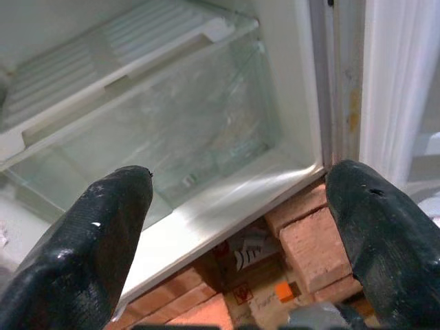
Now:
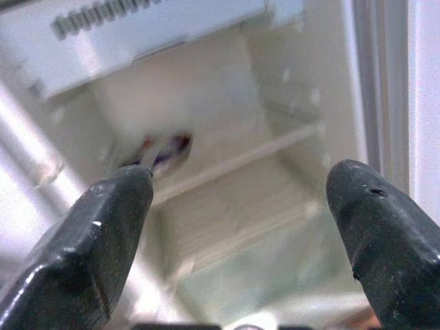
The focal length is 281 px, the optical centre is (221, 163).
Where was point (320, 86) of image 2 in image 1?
out of view
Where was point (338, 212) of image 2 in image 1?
on the gripper
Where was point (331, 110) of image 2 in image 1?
out of view
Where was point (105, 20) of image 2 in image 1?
out of view
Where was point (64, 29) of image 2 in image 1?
out of view
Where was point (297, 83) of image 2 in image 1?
out of view
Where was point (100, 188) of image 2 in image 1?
on the gripper
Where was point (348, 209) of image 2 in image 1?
on the gripper
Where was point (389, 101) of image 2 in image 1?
out of view
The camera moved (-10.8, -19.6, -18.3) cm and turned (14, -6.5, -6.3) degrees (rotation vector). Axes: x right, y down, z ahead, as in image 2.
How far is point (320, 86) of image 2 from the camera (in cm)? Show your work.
Same point in image 1: out of view, so can't triangulate
Depth ≈ 40.1 cm
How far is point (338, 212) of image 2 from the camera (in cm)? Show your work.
Same point in image 1: it moves with the camera, so can't triangulate
Depth ≈ 9.0 cm
